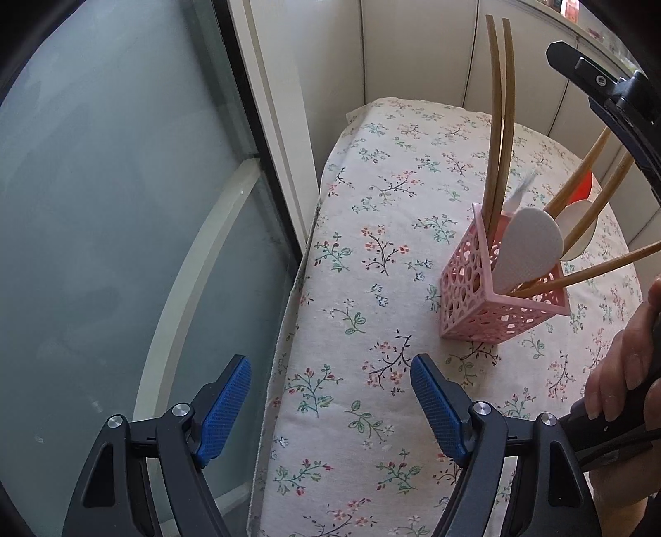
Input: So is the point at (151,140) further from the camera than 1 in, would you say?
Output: Yes
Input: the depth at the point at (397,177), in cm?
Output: About 31.3 cm
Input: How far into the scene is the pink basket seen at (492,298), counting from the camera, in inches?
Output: About 5.0 in
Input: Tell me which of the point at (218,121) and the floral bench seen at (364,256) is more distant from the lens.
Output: The floral bench seen at (364,256)
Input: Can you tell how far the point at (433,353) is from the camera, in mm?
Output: About 212 mm
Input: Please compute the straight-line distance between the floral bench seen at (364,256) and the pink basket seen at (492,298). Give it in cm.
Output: About 14.7 cm
